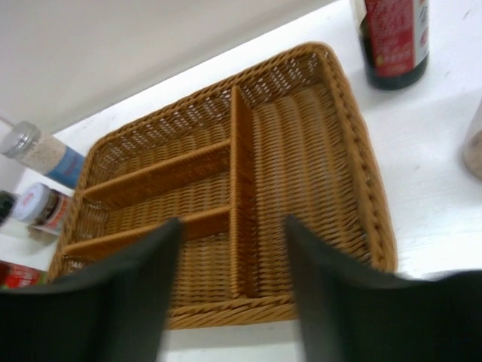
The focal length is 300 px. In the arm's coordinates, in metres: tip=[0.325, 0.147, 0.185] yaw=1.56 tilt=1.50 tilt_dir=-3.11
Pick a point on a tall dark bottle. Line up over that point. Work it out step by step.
Tall dark bottle: pixel (392, 26)
Spot straight below the gripper: (325, 295)
Gap right in the image ≈ 0.125 m
Gap up in the image ≈ 0.197 m
Image right, in the arm's axes = (cos(yaw), sin(yaw)) = (cos(1.56), sin(1.56)) = (0.011, 1.000)
Image up, in the arm's axes = (-sin(yaw), cos(yaw)) = (-1.000, 0.011)
Move = gap right × image right + gap up × image up = 0.125 × (0.011, 1.000) + 0.197 × (-1.000, 0.011) = (-0.196, 0.127) m
Goal = tip + move = (0.325, 0.147) + (-0.196, 0.127) = (0.129, 0.274) m
Length of the move = √((-0.196)² + 0.127²) = 0.234 m
Lined up before moving (within 0.02 m)? 0.234 ≥ 0.02, so no
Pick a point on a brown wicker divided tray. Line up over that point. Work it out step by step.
Brown wicker divided tray: pixel (268, 143)
Spot straight below the gripper: (325, 295)
Gap right in the image ≈ -0.034 m
Gap up in the image ≈ 0.182 m
Image right, in the arm's axes = (cos(yaw), sin(yaw)) = (cos(1.56), sin(1.56)) = (0.011, 1.000)
Image up, in the arm's axes = (-sin(yaw), cos(yaw)) = (-1.000, 0.011)
Move = gap right × image right + gap up × image up = -0.034 × (0.011, 1.000) + 0.182 × (-1.000, 0.011) = (-0.182, -0.032) m
Goal = tip + move = (0.325, 0.147) + (-0.182, -0.032) = (0.143, 0.115) m
Length of the move = √((-0.182)² + (-0.032)²) = 0.185 m
Lined up before moving (within 0.02 m)? 0.185 ≥ 0.02, so no
